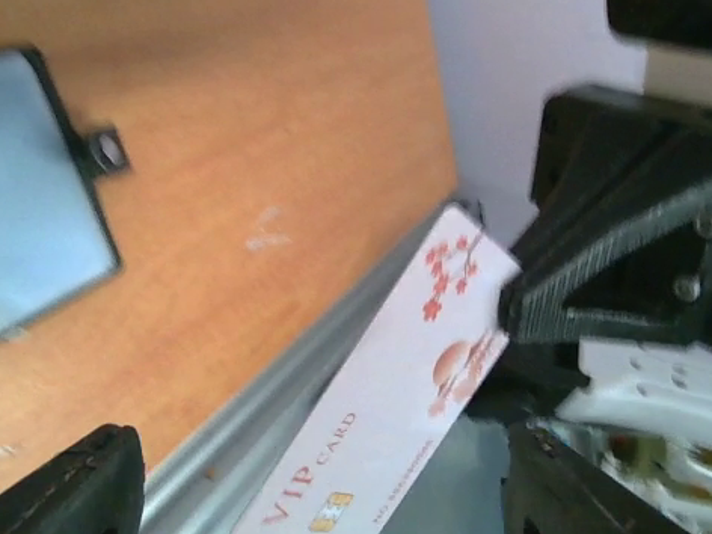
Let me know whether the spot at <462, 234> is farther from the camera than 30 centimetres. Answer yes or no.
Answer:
no
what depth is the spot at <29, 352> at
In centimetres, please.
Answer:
23.2 centimetres
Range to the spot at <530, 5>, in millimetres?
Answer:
621 millimetres
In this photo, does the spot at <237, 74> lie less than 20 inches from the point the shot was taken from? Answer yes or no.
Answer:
yes
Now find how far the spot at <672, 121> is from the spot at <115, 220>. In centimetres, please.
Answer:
22.8 centimetres
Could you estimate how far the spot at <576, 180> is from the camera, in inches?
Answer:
6.7 inches
